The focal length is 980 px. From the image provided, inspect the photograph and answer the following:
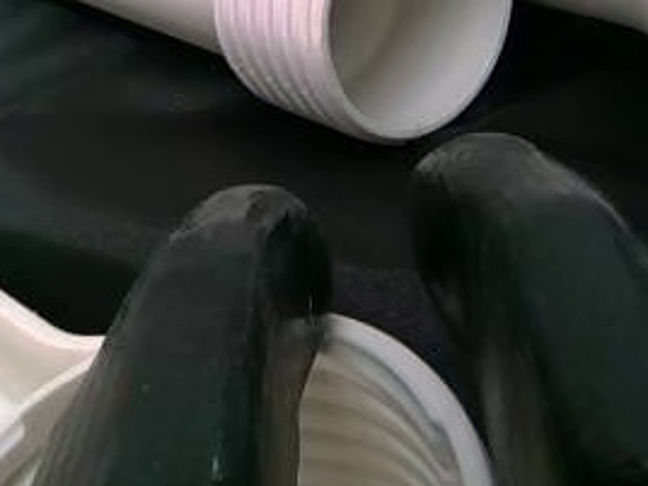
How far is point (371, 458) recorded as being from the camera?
10.2 centimetres

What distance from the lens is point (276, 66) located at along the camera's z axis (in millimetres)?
184

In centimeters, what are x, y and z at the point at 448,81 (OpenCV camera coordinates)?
(2.4, -3.2, 19.2)

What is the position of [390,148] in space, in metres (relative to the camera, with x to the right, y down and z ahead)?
(0.013, -0.019, 0.196)

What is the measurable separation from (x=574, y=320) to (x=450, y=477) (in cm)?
2.7

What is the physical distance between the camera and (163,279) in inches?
3.05

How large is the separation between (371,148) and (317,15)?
0.04 metres

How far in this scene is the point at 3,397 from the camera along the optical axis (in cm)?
18.0

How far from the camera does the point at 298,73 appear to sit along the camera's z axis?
7.09 inches

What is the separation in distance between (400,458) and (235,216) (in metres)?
0.03

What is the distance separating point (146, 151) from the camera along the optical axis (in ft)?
0.72

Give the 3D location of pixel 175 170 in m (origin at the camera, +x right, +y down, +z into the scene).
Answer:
(-0.032, -0.016, 0.210)

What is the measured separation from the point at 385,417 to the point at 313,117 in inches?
4.14

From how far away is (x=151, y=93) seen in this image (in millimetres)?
246

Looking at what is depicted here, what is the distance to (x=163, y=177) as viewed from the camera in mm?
209

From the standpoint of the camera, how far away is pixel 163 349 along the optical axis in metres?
0.07
